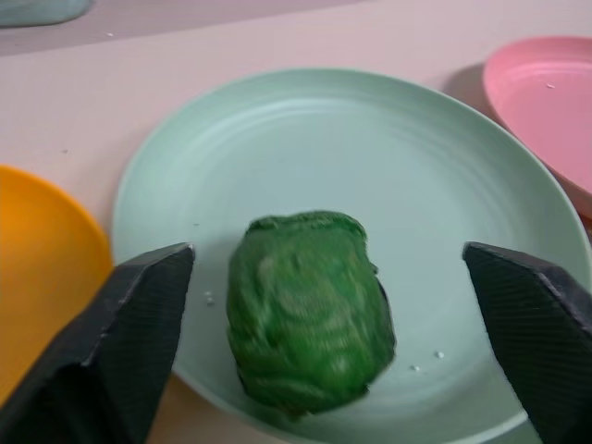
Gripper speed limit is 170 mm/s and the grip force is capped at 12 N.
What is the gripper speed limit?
The gripper speed limit is 170 mm/s.
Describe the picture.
A lumpy green object sits on a pale green plate between two dark gripper fingers, with parts of an orange item and a pink item at the sides.
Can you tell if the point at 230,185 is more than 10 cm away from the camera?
yes
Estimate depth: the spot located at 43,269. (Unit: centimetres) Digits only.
14.2
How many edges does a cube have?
Twelve edges
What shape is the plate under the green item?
The plate is round.
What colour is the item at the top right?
It is pink.
